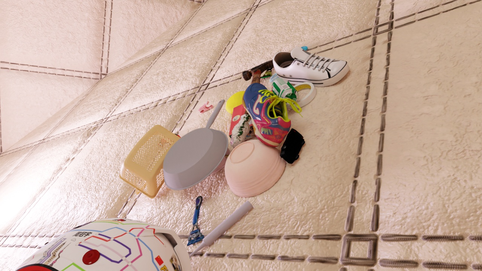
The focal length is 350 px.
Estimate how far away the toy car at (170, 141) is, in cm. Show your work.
Edges: (158, 139), (179, 138)
True size ≈ 7.2 cm
Size in the image = √((179 - 158)² + (139 - 138)²) = 21 px
Depth = focal length × true size / size in the image = 350 × 7.2 / 21 = 120.0 cm
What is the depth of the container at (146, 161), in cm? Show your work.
Edges: (169, 130), (135, 188)
True size ≈ 20.0 cm
Size in the image = √((169 - 135)² + (188 - 130)²) = 67 px
Depth = focal length × true size / size in the image = 350 × 20.0 / 67 = 104.5 cm
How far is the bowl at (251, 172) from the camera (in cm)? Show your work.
Edges: (224, 167), (285, 167)
True size ≈ 14.3 cm
Size in the image = 285 - 224 = 61 px
Depth = focal length × true size / size in the image = 350 × 14.3 / 61 = 82.0 cm
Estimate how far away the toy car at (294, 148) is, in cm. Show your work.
Edges: (299, 132), (285, 161)
True size ≈ 7.3 cm
Size in the image = √((299 - 285)² + (161 - 132)²) = 32 px
Depth = focal length × true size / size in the image = 350 × 7.3 / 32 = 79.8 cm
